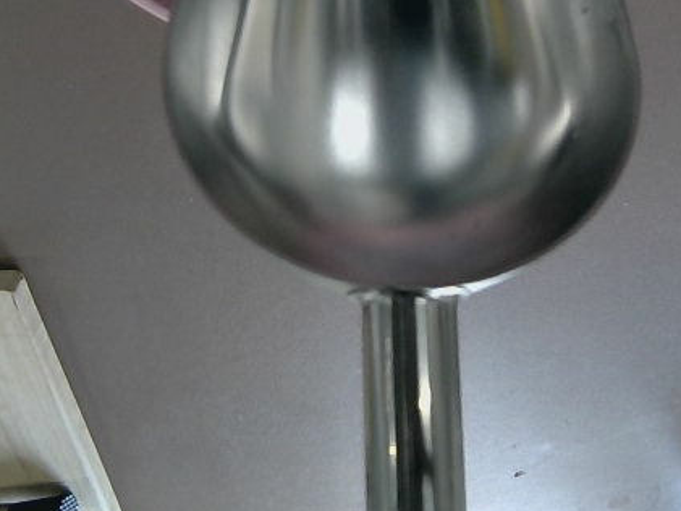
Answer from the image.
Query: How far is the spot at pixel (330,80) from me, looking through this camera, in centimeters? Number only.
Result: 11.3
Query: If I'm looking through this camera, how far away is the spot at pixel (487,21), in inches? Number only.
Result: 4.4
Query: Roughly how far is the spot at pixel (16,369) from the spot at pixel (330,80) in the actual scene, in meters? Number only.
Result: 0.343
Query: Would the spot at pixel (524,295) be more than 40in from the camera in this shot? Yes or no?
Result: no
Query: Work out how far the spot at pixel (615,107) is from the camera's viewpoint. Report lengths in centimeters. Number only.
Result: 12.4
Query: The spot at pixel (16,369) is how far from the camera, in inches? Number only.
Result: 15.7
